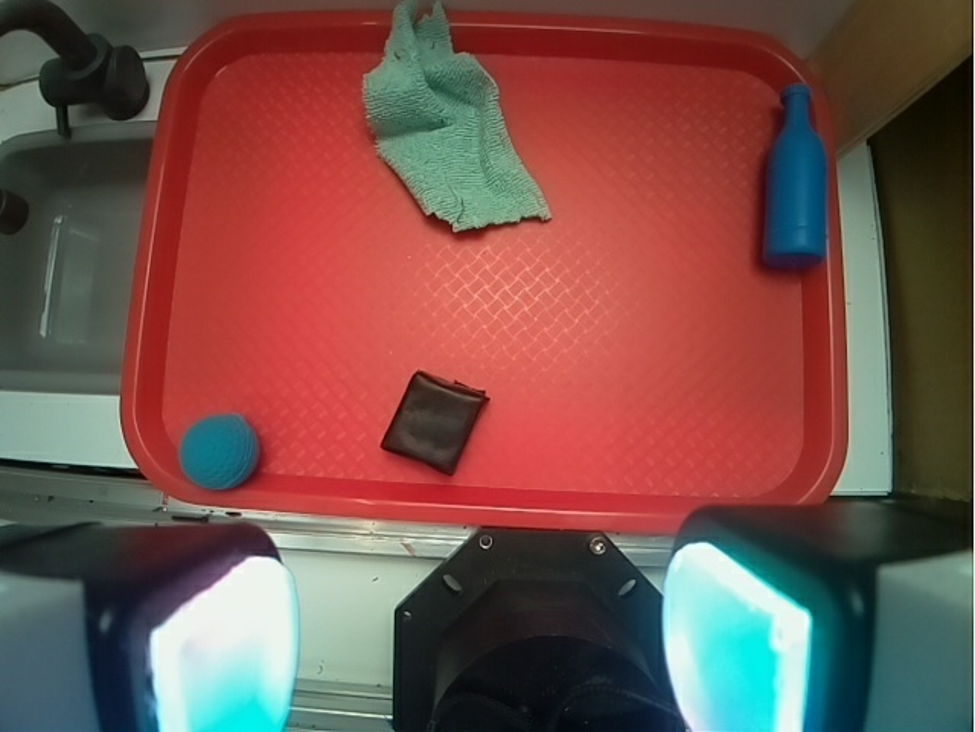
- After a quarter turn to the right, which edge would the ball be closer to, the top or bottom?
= top
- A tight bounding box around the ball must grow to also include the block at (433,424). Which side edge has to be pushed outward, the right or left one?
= right
